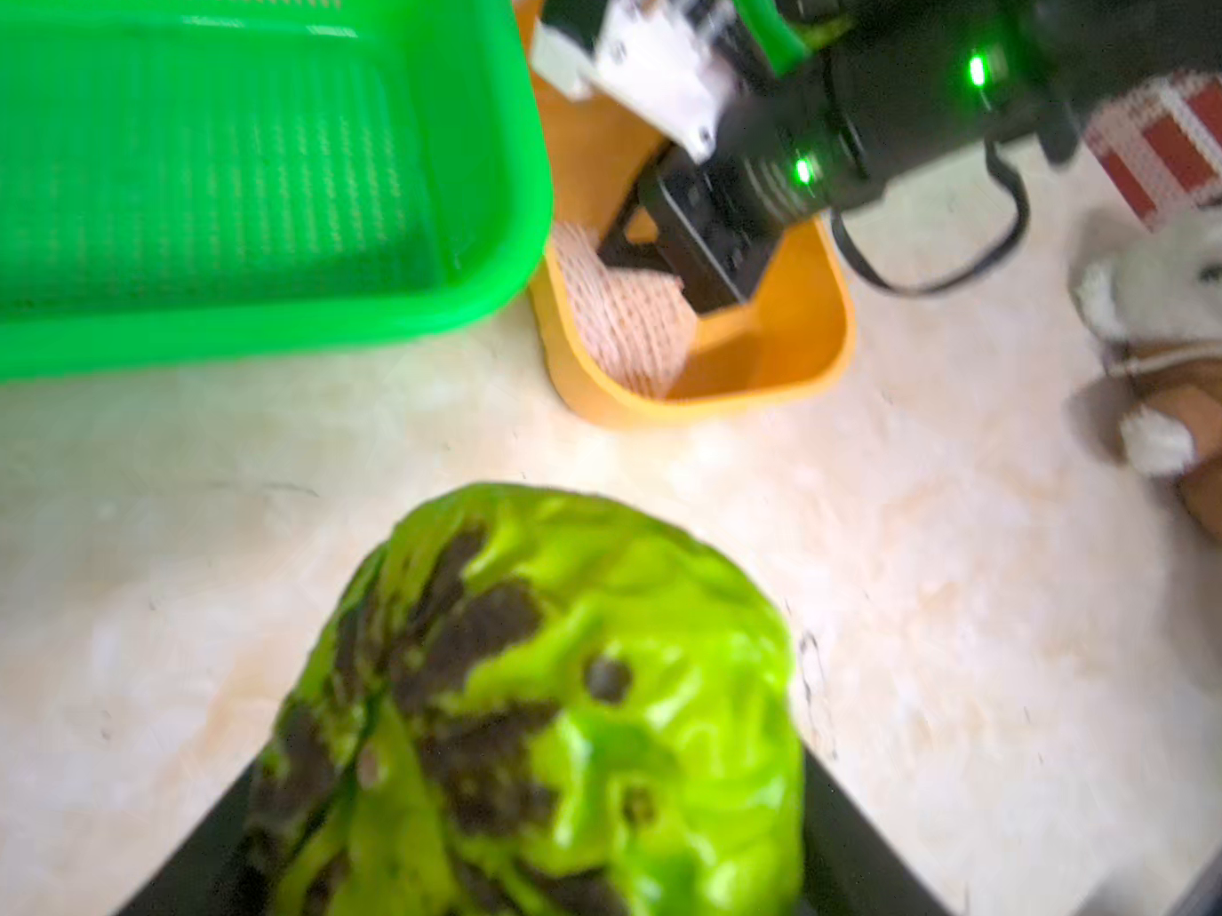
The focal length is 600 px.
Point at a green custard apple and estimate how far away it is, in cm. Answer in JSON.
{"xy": [533, 753], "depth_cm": 5.4}
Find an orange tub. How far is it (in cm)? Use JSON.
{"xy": [770, 350], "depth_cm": 35.4}
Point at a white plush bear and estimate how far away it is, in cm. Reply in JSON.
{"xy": [1221, 298], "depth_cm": 39.6}
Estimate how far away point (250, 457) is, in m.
0.280
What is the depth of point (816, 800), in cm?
7.1
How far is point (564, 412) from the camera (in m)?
0.327
